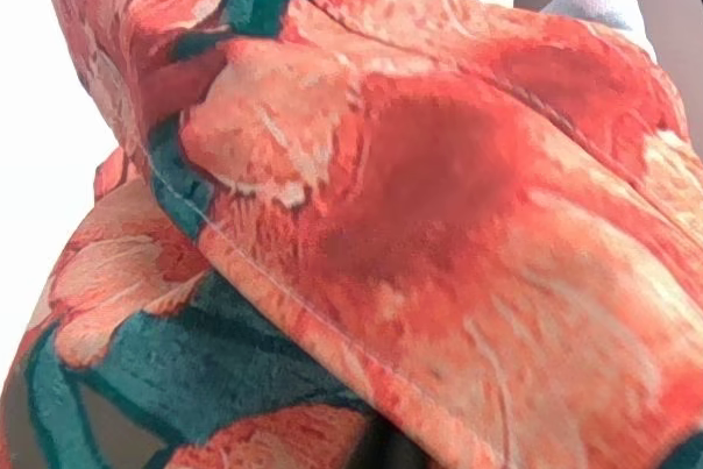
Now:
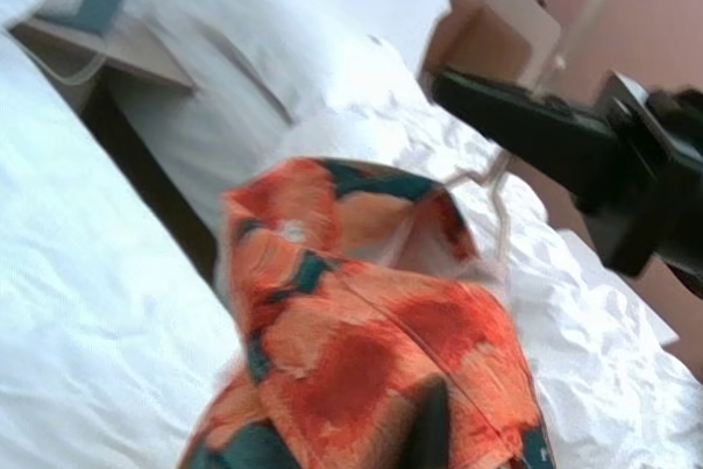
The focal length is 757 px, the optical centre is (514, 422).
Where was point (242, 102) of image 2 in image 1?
out of view
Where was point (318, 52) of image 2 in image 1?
out of view
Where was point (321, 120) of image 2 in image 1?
out of view
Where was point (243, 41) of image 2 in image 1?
out of view
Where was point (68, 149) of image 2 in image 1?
out of view
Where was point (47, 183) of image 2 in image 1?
out of view
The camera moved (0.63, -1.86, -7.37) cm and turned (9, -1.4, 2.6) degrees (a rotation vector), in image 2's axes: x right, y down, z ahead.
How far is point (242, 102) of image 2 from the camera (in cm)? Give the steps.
Same point in image 1: out of view, so can't triangulate
Estimated depth ≈ 154.8 cm
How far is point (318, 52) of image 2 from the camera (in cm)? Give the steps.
Same point in image 1: out of view, so can't triangulate
Estimated depth ≈ 152.6 cm
